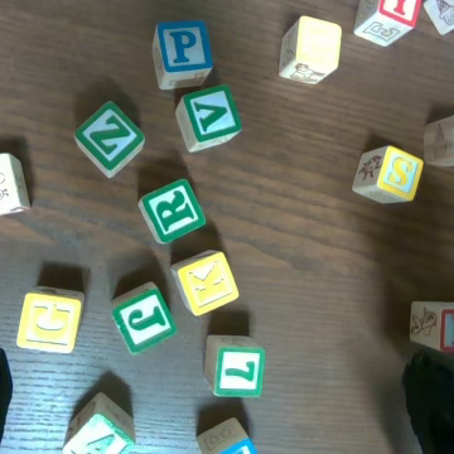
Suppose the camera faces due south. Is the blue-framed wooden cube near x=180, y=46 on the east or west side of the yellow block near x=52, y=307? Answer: west
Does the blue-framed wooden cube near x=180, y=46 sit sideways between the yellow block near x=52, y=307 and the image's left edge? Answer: no
